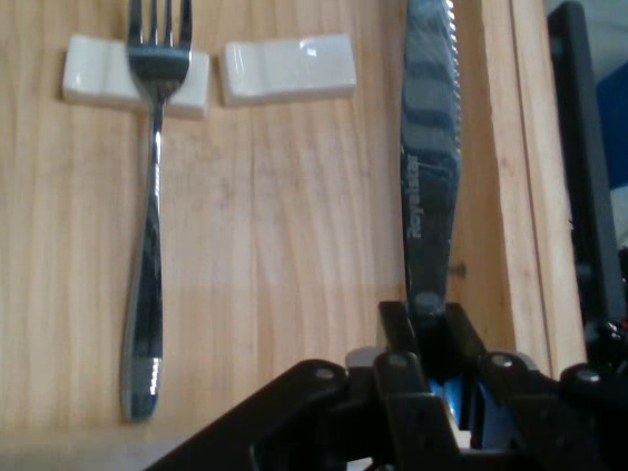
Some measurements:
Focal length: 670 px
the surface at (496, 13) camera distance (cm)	31
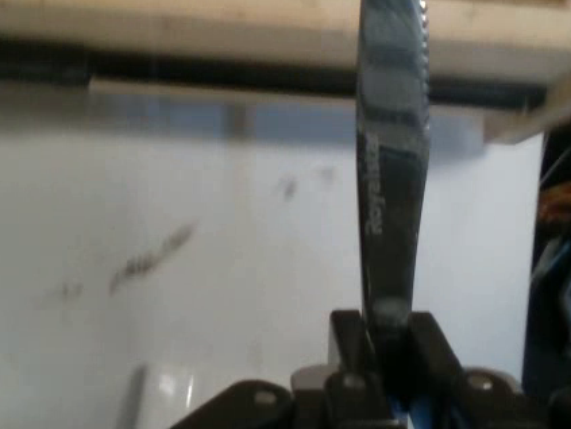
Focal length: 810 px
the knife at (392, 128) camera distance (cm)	17
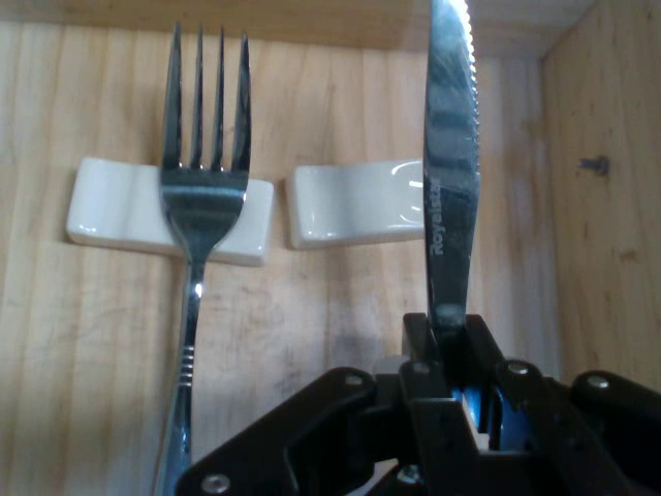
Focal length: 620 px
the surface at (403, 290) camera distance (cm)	26
